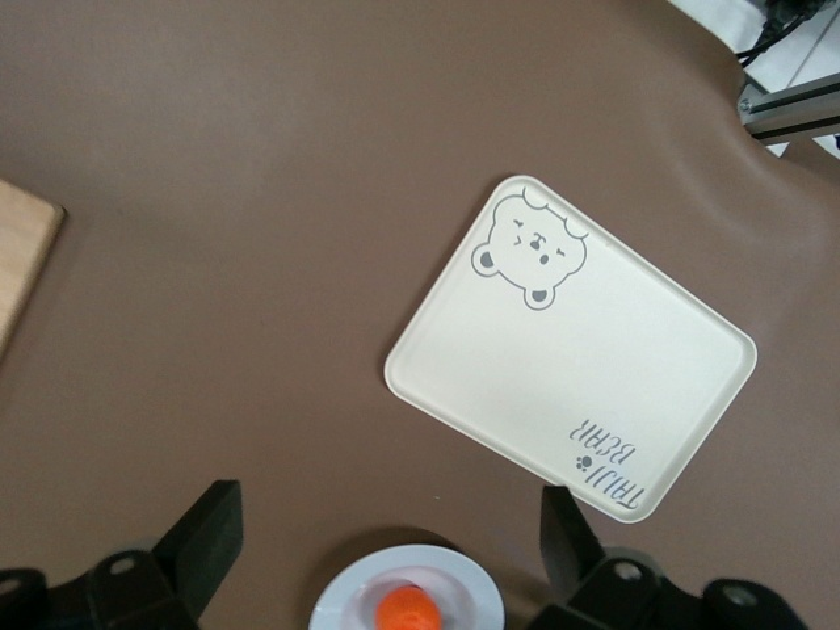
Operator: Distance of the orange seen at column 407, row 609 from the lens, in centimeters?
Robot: 55.2 cm.
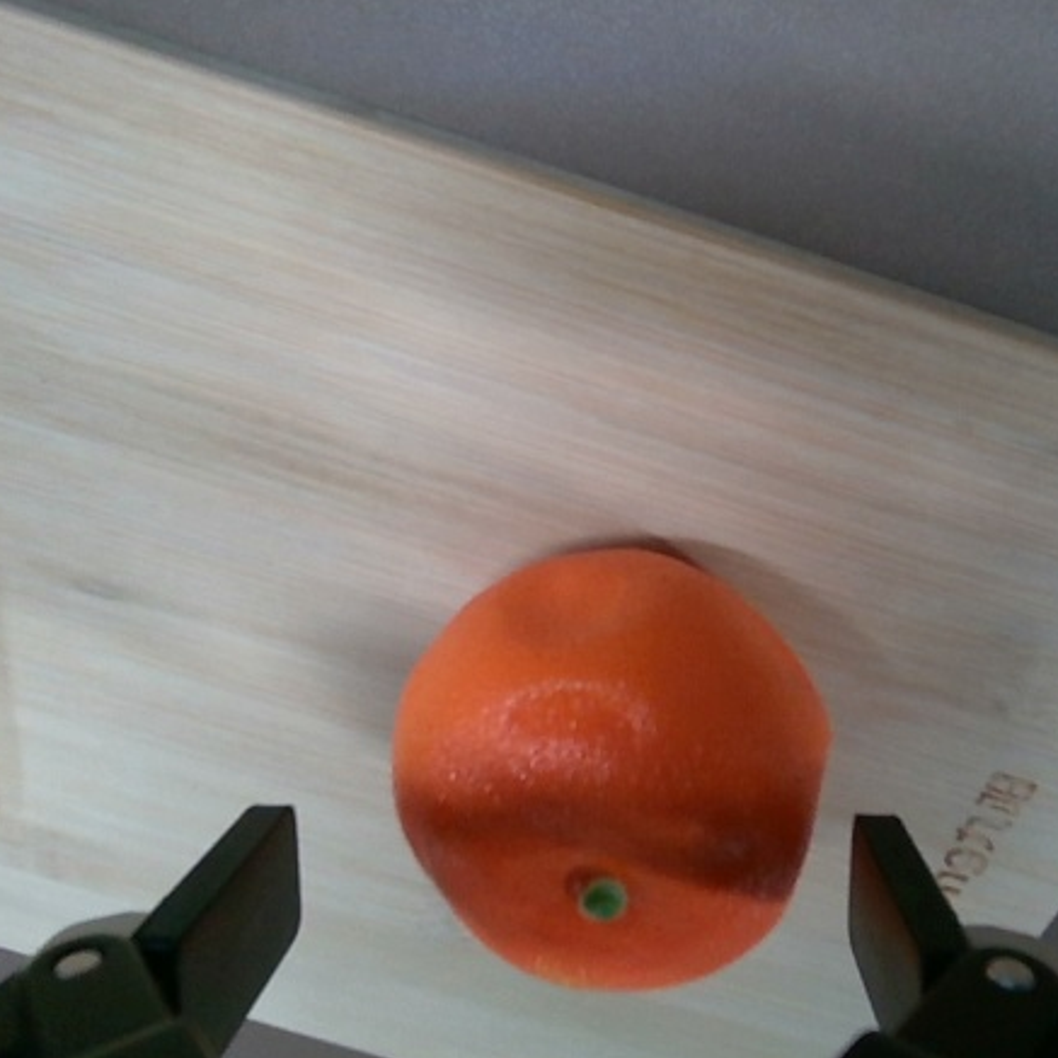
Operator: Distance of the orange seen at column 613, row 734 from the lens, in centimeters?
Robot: 13.8 cm.
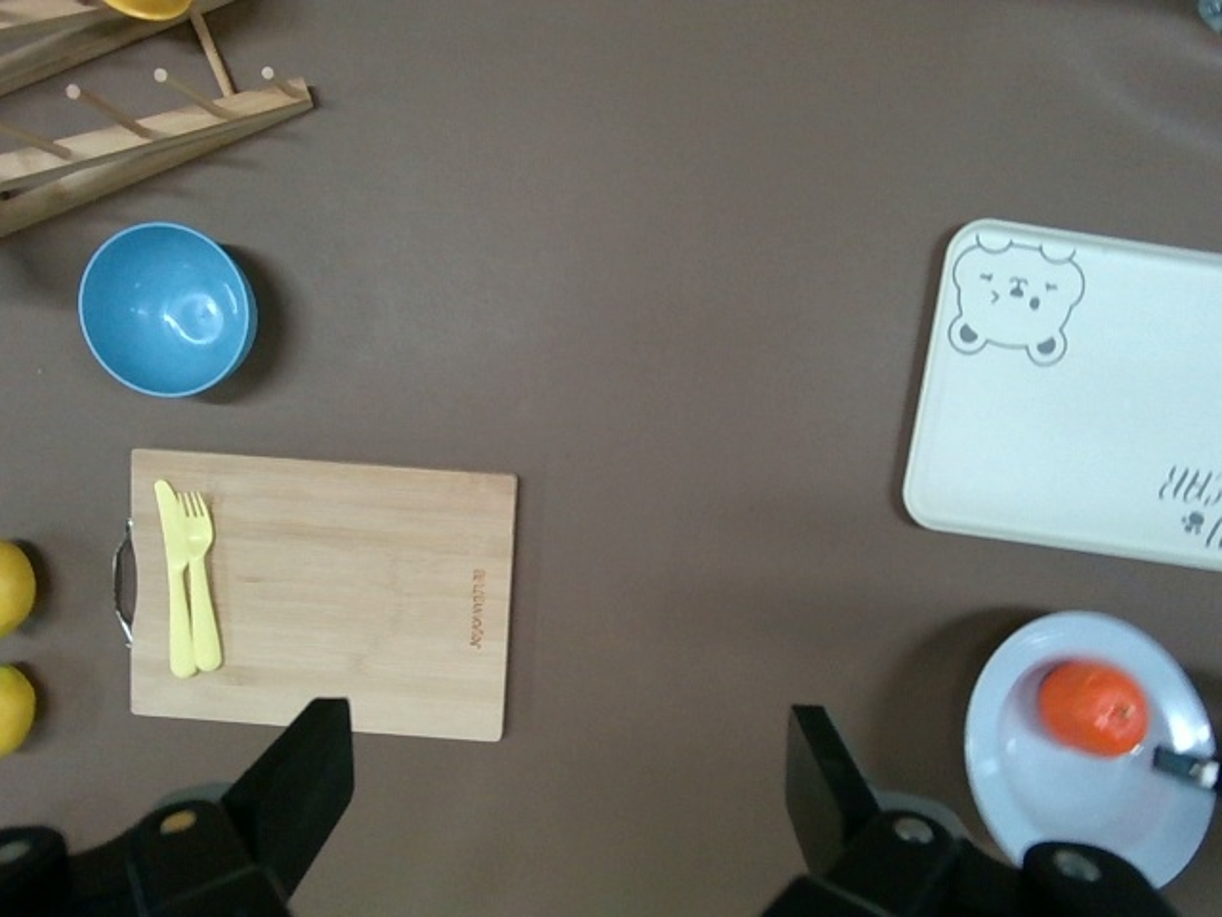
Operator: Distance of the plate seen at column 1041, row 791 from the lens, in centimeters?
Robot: 67.0 cm.
